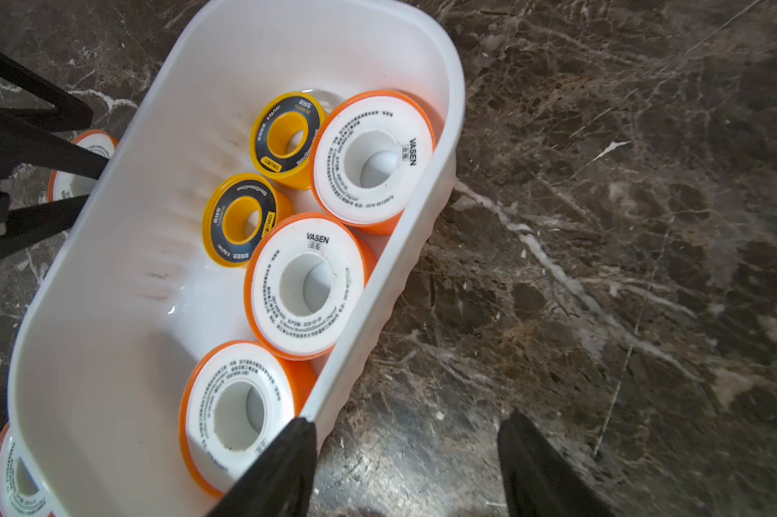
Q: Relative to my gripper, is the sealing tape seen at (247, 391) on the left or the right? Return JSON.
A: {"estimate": "left"}
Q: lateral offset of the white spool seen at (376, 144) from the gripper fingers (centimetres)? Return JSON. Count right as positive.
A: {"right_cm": -1.9}
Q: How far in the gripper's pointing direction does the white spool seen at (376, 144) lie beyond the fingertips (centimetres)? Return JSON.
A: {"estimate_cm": 11.8}
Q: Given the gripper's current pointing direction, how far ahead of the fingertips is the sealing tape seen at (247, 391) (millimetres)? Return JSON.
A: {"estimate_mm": 59}
